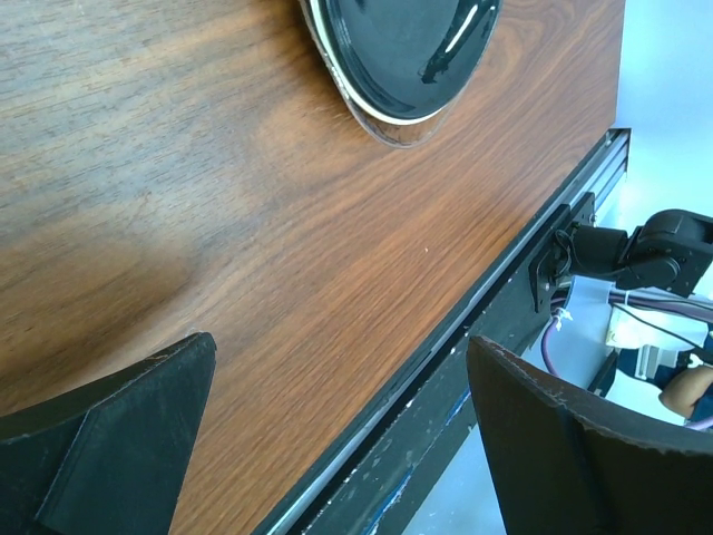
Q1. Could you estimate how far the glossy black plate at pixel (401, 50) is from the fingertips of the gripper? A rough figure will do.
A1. 16 cm.

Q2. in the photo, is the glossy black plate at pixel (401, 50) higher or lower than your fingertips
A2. Higher.

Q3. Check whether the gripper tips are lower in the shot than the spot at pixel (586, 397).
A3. No.

